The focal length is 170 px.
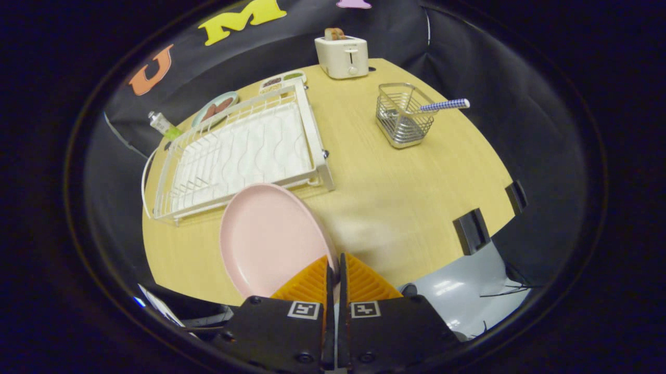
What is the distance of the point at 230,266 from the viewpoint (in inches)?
6.98

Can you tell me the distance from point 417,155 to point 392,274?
0.761ft

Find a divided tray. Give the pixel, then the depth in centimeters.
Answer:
(283,80), 43.6 centimeters

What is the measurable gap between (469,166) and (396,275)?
267 millimetres

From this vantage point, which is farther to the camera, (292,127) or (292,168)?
(292,127)

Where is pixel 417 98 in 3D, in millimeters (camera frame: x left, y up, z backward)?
(-205, 273, -330)

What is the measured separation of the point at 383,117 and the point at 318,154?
166 millimetres

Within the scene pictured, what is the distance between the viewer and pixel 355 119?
1.069 feet

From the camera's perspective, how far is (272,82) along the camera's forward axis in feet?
1.46

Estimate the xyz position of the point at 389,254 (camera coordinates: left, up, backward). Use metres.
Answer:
(-0.073, -0.102, -0.214)

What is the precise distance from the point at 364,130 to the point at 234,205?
0.908ft

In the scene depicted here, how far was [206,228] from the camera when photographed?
26.6 centimetres

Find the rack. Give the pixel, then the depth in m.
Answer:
(239, 153), 0.316 m

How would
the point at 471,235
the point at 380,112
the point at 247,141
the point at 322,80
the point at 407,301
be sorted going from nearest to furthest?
the point at 407,301, the point at 471,235, the point at 380,112, the point at 247,141, the point at 322,80

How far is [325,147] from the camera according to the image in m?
0.30

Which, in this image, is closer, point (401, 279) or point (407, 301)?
point (407, 301)

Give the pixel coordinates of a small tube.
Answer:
(164, 124)

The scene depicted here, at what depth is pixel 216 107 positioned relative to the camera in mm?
432

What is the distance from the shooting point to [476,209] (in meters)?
0.20

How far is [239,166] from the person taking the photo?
11.78 inches
